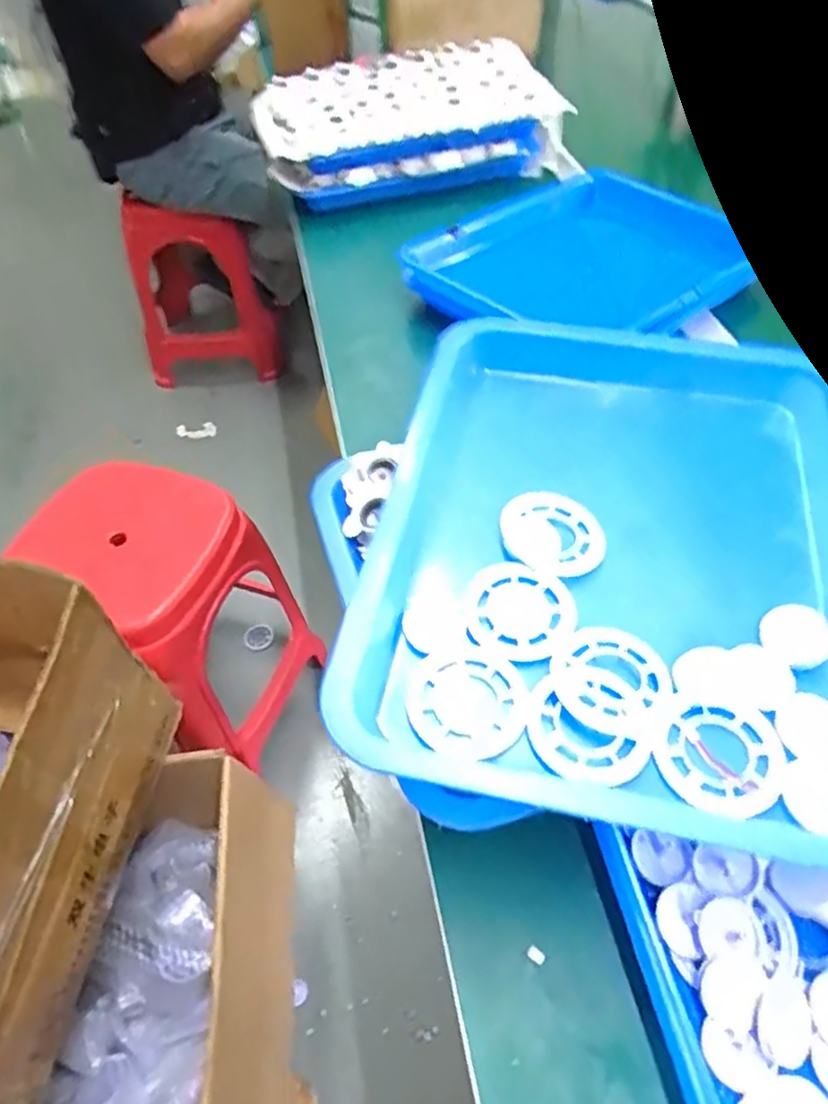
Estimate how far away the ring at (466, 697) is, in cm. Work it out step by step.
Edge pixels: (405, 704), (527, 704)
Actual span ≈ 6.0 cm
Span in the image = 527 − 405 = 122 px
Focal length ≈ 690 px
Depth = focal length × actual span ÷ span in the image = 690 × 6.0 ÷ 122 = 33.9 cm
